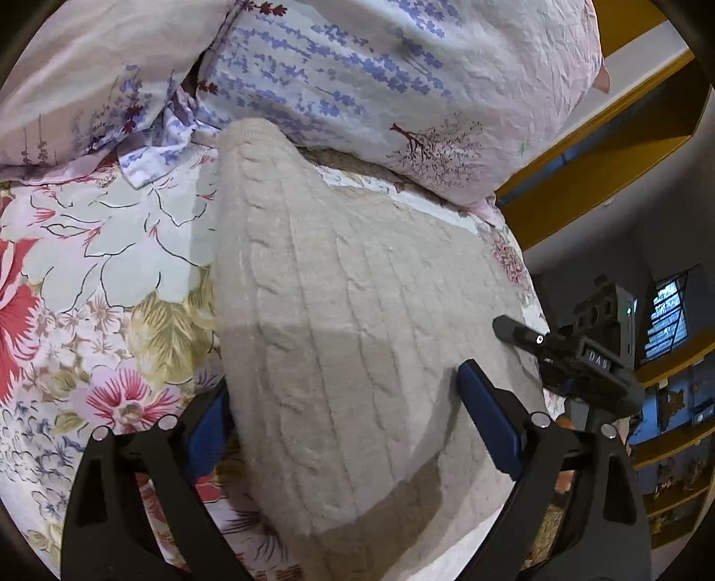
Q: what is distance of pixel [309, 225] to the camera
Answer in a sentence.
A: It's about 108 millimetres away.
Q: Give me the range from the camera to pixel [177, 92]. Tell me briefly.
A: Maybe 112 millimetres.
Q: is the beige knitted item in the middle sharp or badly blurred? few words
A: Fairly sharp, knit pattern visible
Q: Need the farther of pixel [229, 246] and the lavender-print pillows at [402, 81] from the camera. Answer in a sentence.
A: The more distant is the lavender-print pillows at [402, 81].
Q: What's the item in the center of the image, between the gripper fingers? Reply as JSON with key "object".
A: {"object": "beige cable-knit fabric item"}
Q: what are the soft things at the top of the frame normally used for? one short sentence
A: They are pillows, used to support your head while resting or sleeping.
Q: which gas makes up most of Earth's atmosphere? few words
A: Nitrogen
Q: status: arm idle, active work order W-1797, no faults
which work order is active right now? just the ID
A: W-1797
